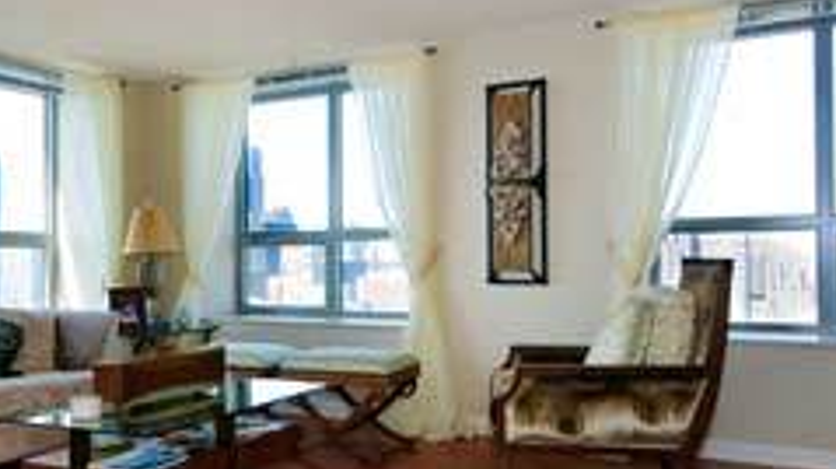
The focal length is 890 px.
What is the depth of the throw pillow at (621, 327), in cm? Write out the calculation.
Endpoints: (636, 289), (618, 366)
Actual span: about 35.1 cm
Span in pixels = sqrt((636 - 618)^2 + (366 - 289)^2) = 79 px
Depth = focal length * actual span / span in pixels = 890 * 35.1 / 79 = 395.4 cm
